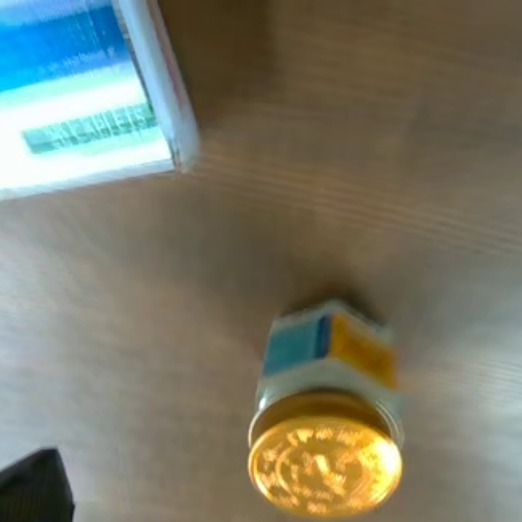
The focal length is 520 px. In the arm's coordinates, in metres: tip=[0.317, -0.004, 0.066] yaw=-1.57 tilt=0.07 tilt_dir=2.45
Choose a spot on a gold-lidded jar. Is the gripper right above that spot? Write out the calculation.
Gold-lidded jar: at (326, 428)
Spot straight below the gripper: (336, 274)
Error right in the picture ≈ 0.000 m
Error up in the picture ≈ -0.016 m
Picture right, in the arm's axes = (cos(yaw), sin(yaw)) = (cos(-1.57), sin(-1.57)) = (0.001, -1.000)
Picture up, in the arm's axes = (-sin(yaw), cos(yaw)) = (1.000, 0.001)
Move = error right × picture right + error up × picture up = 0.000 × (0.001, -1.000) + (-0.016) × (1.000, 0.001) = (-0.016, 0.000) m
New position = tip + move = (0.317, -0.004) + (-0.016, 0.000) = (0.301, -0.004) m
Length of the move = √((-0.016)² + 0.000²) = 0.016 m
Lined up (within 0.02 m)? 0.016 < 0.02, so yes
